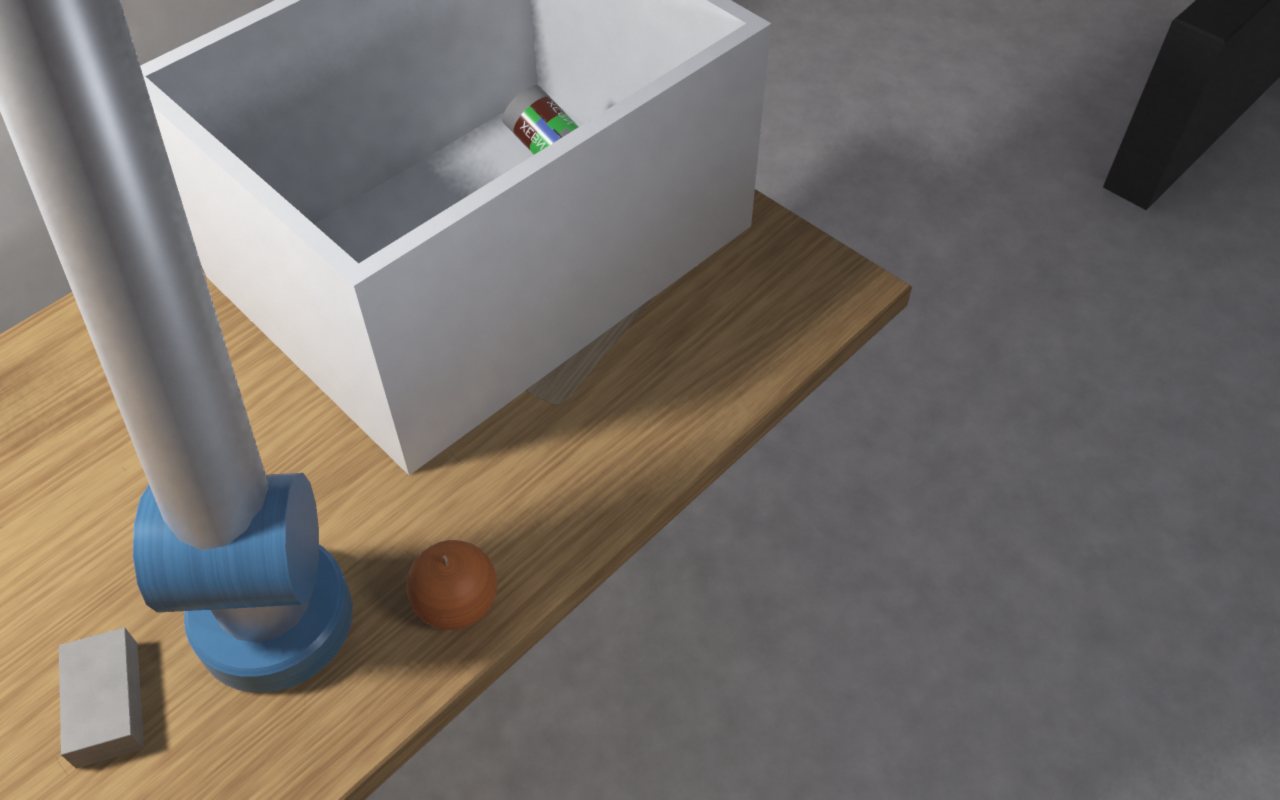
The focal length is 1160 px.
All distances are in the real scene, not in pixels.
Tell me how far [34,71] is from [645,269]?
55.5 cm

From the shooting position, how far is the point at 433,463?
0.927 meters

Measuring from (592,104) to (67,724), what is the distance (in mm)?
711

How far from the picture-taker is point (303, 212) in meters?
1.070

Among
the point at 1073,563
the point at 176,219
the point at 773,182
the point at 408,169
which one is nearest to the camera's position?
the point at 176,219

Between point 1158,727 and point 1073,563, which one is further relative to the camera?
point 1073,563

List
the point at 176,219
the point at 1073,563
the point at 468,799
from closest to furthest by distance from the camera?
the point at 176,219, the point at 468,799, the point at 1073,563

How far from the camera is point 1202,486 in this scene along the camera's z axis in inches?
67.46

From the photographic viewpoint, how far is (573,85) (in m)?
1.149

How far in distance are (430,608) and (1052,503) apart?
1166 mm

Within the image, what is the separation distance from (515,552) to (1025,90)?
1781 mm

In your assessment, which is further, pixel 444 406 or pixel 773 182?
pixel 773 182

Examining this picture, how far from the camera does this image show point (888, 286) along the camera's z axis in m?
1.041

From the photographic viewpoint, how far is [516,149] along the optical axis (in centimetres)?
115.0

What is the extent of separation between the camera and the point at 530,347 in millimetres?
938

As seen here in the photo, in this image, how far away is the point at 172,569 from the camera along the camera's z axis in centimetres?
71.1

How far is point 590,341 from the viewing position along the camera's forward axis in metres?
1.001

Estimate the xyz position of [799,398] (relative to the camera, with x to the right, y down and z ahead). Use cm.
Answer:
(13.6, -0.1, 98.9)

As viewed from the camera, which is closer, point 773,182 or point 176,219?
point 176,219

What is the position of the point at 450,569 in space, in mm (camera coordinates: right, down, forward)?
(-131, 117, 803)

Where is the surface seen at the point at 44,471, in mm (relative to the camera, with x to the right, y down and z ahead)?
(-474, 57, 924)

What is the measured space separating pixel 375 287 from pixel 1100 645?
1196 mm

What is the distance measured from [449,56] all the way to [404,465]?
1.349ft
